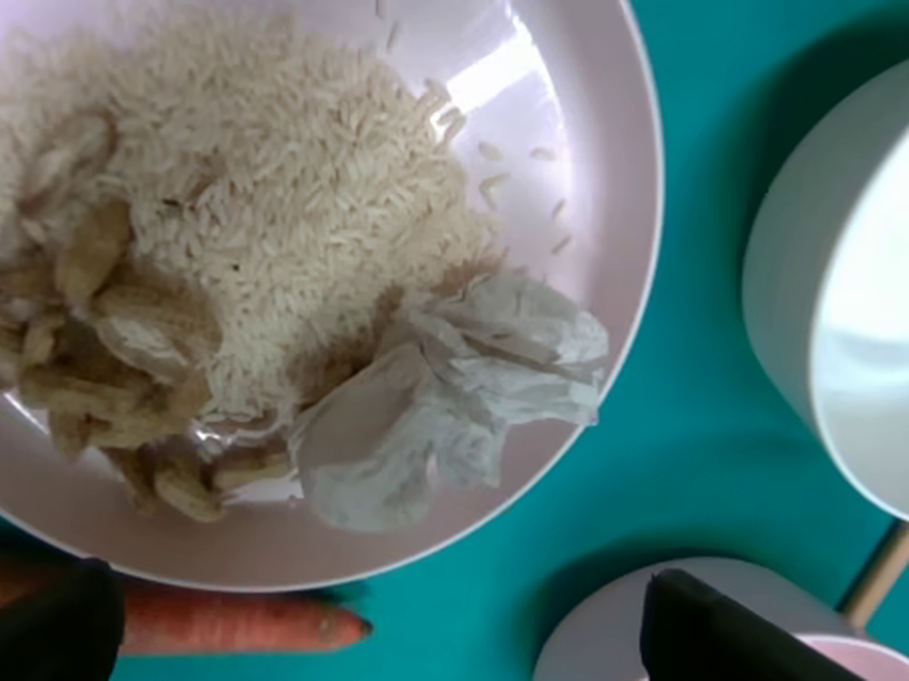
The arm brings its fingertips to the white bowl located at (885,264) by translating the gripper 13.6 centimeters right, 1.9 centimeters up and 9.9 centimeters forward.
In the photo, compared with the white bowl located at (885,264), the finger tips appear lower.
